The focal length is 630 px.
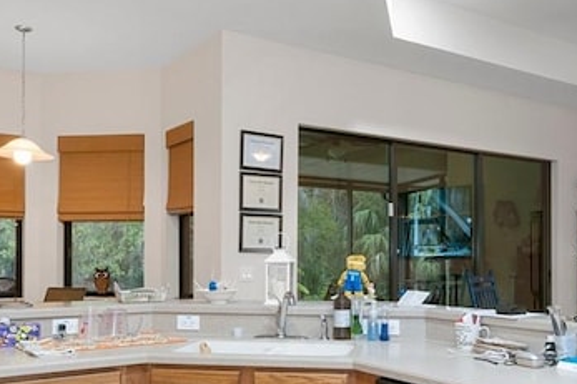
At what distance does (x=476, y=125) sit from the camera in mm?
6021

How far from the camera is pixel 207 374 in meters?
2.48

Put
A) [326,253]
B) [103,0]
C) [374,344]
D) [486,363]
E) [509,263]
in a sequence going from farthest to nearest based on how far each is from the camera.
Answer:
[509,263], [326,253], [103,0], [374,344], [486,363]

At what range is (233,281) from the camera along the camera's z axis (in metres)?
4.73

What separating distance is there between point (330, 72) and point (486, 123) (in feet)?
6.02

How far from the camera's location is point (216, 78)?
4842 mm

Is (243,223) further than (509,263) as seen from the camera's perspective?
No

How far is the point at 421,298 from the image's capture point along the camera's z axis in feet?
10.1

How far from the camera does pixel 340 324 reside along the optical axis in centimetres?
294

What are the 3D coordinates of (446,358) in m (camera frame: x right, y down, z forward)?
(0.63, 0.66, 2.42)

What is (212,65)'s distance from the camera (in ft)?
16.2

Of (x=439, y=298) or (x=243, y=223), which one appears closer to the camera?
(x=243, y=223)

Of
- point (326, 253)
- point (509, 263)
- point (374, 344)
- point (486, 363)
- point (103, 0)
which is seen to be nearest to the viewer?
point (486, 363)

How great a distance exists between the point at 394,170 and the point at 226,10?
2.07 metres

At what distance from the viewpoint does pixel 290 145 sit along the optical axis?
499 cm

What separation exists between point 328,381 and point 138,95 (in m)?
4.21

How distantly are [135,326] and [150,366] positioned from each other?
2.10 feet

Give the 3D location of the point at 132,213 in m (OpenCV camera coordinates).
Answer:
(-1.42, 0.21, 5.88)

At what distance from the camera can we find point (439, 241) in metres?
5.90

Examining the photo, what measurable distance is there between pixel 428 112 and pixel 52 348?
403cm

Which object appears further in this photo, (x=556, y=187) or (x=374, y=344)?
(x=556, y=187)

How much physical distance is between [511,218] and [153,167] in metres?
3.62

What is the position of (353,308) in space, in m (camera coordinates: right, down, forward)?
(0.32, 0.57, 3.00)
